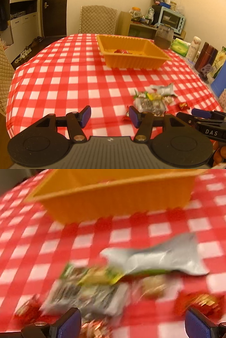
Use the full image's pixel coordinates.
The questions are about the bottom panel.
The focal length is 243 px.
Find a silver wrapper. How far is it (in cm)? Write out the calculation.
Location: (160, 258)
Endpoints: (100, 254), (199, 254)
Size in pixels = 199 - 100 = 99 px
True size: about 11.2 cm
Distance from the camera = focal length * true size / size in pixels = 243 * 11.2 / 99 = 27.5 cm
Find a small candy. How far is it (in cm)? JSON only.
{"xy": [98, 333], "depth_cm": 20.3}
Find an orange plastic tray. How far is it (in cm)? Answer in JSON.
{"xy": [121, 193], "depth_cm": 34.3}
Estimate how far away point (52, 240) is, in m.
0.37
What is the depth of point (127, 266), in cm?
25.8
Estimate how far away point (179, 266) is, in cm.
25.4
